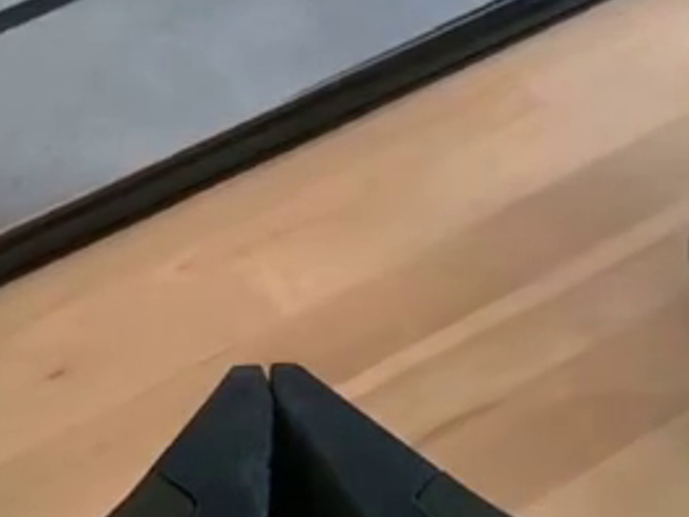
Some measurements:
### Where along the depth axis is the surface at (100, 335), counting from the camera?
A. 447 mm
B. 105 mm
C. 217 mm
A. 447 mm

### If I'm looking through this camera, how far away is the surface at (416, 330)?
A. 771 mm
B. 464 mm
B. 464 mm

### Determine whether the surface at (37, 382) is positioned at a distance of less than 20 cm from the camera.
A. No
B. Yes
A. No

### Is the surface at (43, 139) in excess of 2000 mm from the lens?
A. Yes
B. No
B. No

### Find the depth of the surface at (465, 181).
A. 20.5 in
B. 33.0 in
A. 20.5 in

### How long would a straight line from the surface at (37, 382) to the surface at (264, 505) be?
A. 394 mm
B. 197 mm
A. 394 mm

